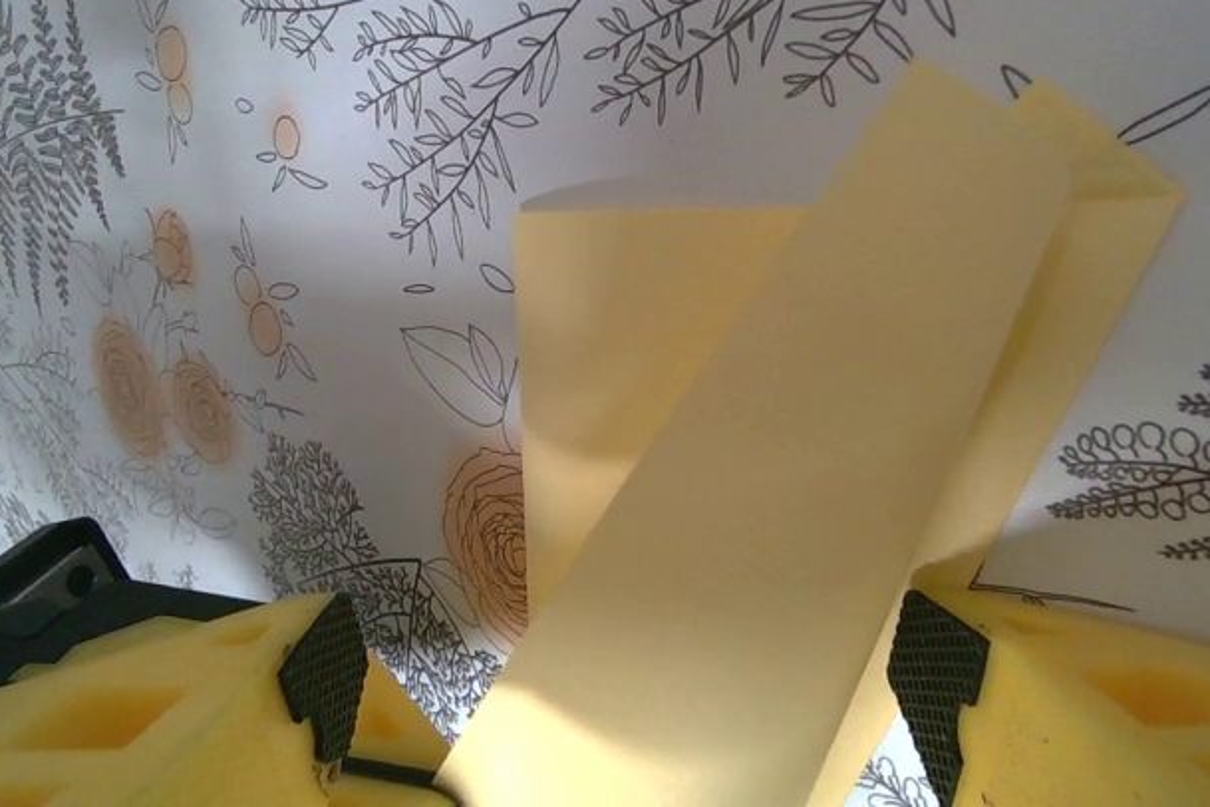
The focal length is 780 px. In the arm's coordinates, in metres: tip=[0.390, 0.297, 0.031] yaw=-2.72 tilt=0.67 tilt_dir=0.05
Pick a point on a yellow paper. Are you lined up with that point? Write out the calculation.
Yellow paper: at (686, 672)
Going straight down, the gripper lands at: (637, 625)
Offset right in the picture ≈ 0.009 m
Offset up in the picture ≈ -0.002 m
Picture right, in the arm's axes = (cos(yaw), sin(yaw)) = (cos(-2.72), sin(-2.72)) = (-0.912, -0.409)
Picture up, in the arm's axes = (-sin(yaw), cos(yaw)) = (0.409, -0.912)
Move = offset right × picture right + offset up × picture up = 0.009 × (-0.912, -0.409) + (-0.002) × (0.409, -0.912) = (-0.009, -0.002) m
Goal = tip + move = (0.390, 0.297) + (-0.009, -0.002) = (0.381, 0.295) m
Distance to move = √((-0.009)² + (-0.002)²) = 0.009 m
Lined up (within 0.02 m)? 0.009 < 0.02, so yes
